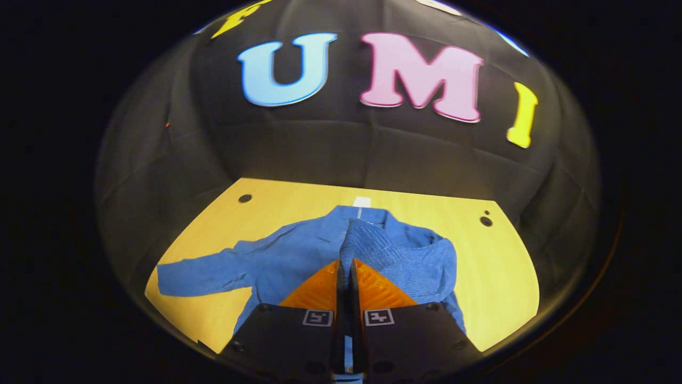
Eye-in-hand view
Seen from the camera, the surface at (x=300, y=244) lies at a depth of 38.3 cm.
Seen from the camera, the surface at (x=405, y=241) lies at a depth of 38.9 cm.
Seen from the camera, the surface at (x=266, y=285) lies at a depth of 28.0 cm.
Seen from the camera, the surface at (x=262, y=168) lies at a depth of 59.5 cm.
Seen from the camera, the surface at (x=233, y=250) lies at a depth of 34.5 cm.
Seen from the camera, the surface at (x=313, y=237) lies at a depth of 40.1 cm.
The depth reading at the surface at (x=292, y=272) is 31.4 cm.
